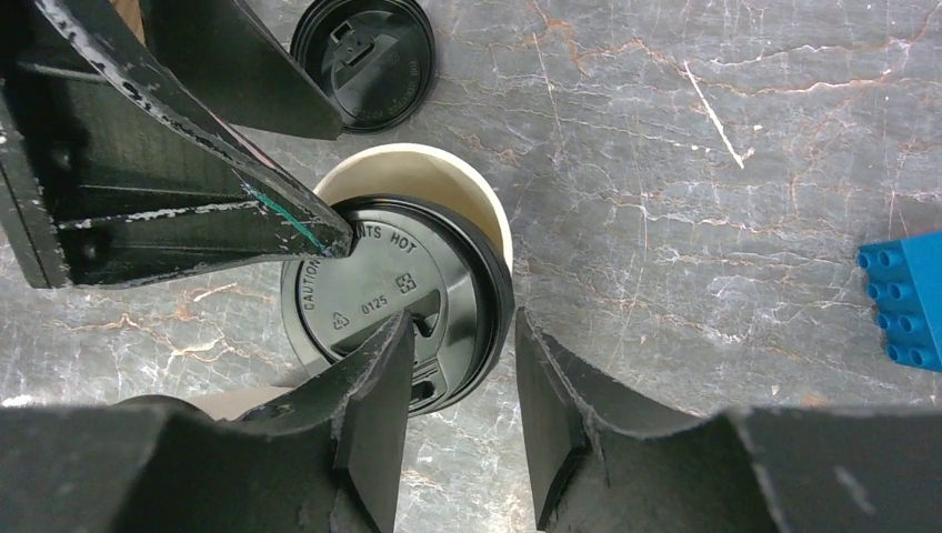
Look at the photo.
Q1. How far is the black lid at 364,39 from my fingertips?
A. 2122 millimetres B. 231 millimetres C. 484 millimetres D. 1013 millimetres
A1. B. 231 millimetres

